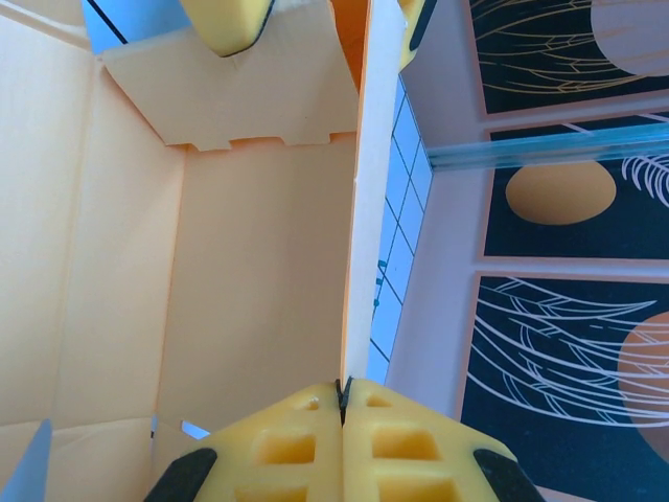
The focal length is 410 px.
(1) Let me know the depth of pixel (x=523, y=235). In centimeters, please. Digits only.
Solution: 73
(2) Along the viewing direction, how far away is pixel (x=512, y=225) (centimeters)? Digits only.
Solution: 75
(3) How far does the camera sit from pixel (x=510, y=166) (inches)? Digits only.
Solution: 32
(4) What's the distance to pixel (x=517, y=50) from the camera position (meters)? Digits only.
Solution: 0.66
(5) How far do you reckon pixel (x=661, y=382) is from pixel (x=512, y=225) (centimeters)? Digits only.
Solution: 32
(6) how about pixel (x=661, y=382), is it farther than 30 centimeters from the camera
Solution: Yes
